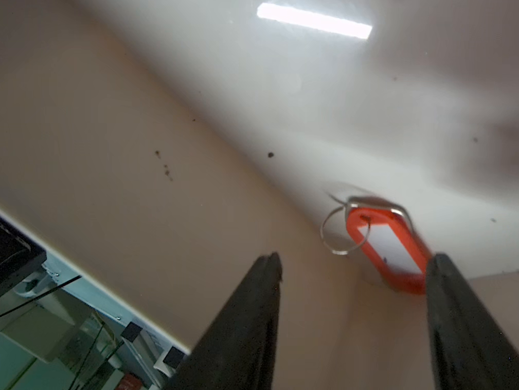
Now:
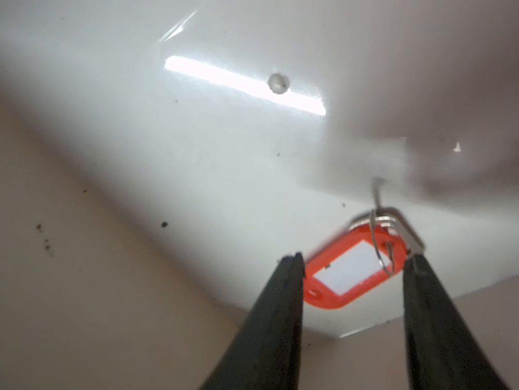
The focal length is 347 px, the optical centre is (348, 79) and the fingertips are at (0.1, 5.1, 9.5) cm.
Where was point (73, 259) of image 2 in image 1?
[191, 187]
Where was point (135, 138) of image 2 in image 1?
[234, 66]
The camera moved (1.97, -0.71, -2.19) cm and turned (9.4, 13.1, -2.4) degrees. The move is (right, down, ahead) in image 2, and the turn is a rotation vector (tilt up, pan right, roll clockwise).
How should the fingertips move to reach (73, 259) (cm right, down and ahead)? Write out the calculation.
Same point in image 1: (191, 187)
Lens distortion: small, but non-square pixels can throw off triangulation
Estimated depth ≈ 11.7 cm
Right of the camera ≈ -9.3 cm
Down from the camera ≈ 5.7 cm
From the fingertips = (right, down, depth) - fingertips = (-9.3, 5.7, 11.7) - (0.1, 5.1, 9.5) = (-9.4, 0.6, 2.2) cm
Would the fingertips close on that exact spot? no
